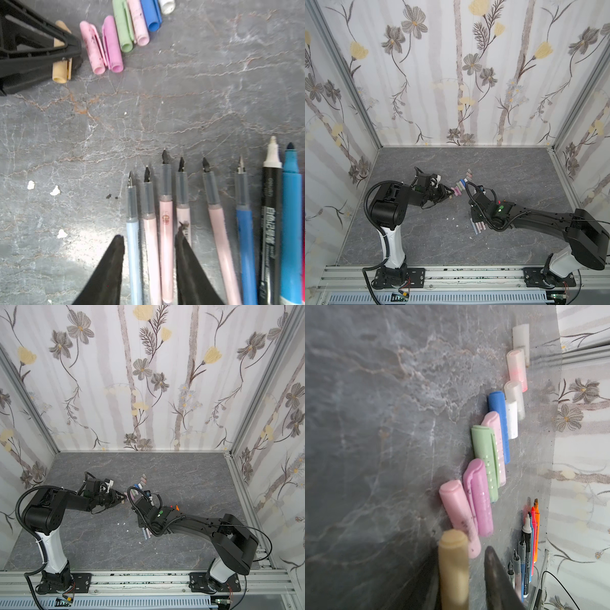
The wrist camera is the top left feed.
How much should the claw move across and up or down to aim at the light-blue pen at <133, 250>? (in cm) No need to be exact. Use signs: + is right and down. [-1, 6]
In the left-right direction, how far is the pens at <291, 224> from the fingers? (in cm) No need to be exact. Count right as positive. 12
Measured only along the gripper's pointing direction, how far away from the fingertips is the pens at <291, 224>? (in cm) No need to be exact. 4
